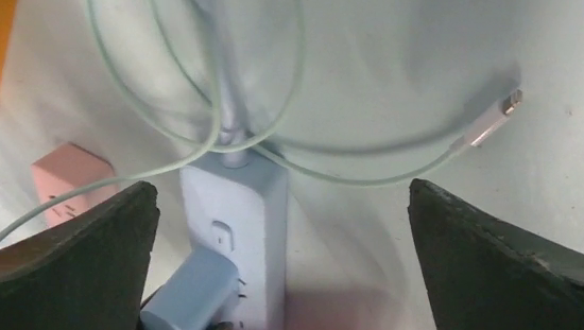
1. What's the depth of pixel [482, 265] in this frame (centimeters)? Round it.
Approx. 10 centimeters
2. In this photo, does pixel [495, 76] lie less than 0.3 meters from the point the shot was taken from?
Yep
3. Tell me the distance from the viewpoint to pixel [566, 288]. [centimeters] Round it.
Approx. 7 centimeters
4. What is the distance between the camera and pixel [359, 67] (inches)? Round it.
Approx. 6 inches
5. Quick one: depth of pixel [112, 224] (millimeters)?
Approx. 109 millimeters
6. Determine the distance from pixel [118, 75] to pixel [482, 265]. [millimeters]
Approx. 195 millimeters
